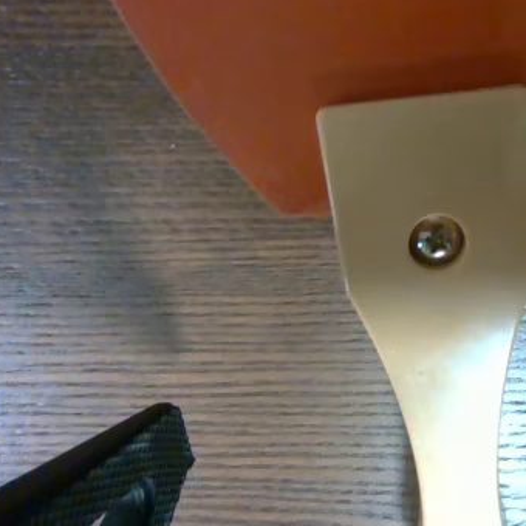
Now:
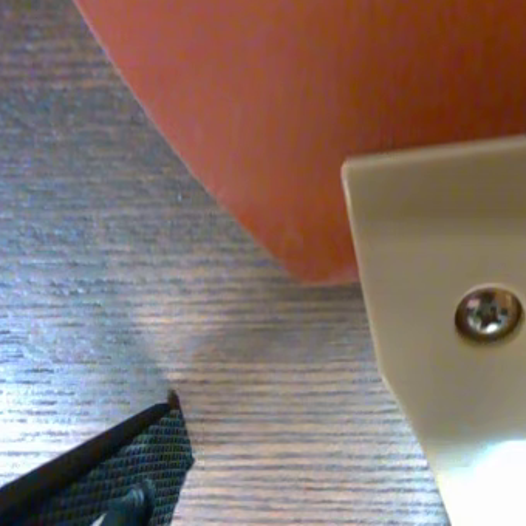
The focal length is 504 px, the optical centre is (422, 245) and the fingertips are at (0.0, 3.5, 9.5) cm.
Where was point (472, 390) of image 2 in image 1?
[424, 307]
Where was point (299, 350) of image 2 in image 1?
[278, 285]
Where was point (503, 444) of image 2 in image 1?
[450, 352]
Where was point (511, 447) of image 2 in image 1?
[456, 355]
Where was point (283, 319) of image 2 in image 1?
[263, 256]
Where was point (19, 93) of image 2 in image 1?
[31, 49]
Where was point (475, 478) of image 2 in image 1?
[428, 385]
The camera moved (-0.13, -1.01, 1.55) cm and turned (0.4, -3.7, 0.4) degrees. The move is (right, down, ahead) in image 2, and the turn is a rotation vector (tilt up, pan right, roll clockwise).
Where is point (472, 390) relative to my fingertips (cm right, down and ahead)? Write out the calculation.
Match in image 1: (424, 307)
Lens distortion: small
With the camera's turn undone = (424, 307) rotated by (-0.4, 3.7, -0.4) degrees = (457, 311)
Shift in y = 311 - 390 = -79 px
Pixels from centre = 311 - 245 = 66 px
Depth = (focal length · move down - pixels from centre · move ahead) / shift = (504 · (-1.01) - 66 · 1.55) / (-79) = (-509.04 - 102.3) / (-79) = -611.34 / (-79) = 7.7 cm
Right of the camera = (x - centre x) · depth / focal length = (472 - 422) · 7.7 / 504 = 0.8 cm
Down from the camera = (y - centre y) · depth / focal length = (390 - 245) · 7.7 / 504 = 2.2 cm
From the fingertips = (right, down, depth) - fingertips = (0.8, 2.2, 7.7) - (0.0, 3.5, 9.5) = (0.8, -1.3, -1.8) cm
Would closing now pinch that exact spot? no
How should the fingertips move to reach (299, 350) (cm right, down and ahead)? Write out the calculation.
Match in image 1: (278, 285)
Lens distortion: small
With the camera's turn undone = (278, 285) rotated by (-0.4, 3.7, -0.4) degrees = (313, 289)
Shift in y = 289 - 350 = -61 px
Pixels from centre = 289 - 245 = 44 px
Depth = (focal length · move down - pixels from centre · move ahead) / shift = (504 · (-1.01) - 44 · 1.55) / (-61) = (-509.04 - 68.2) / (-61) = -577.24 / (-61) = 9.5 cm
Right of the camera = (x - centre x) · depth / focal length = (299 - 422) · 9.5 / 504 = -2.3 cm
Down from the camera = (y - centre y) · depth / focal length = (350 - 245) · 9.5 / 504 = 2.0 cm
From the fingertips = (right, down, depth) - fingertips = (-2.3, 2.0, 9.5) - (0.0, 3.5, 9.5) = (-2.3, -1.5, 0.0) cm
Would closing now pinch that exact spot? maybe
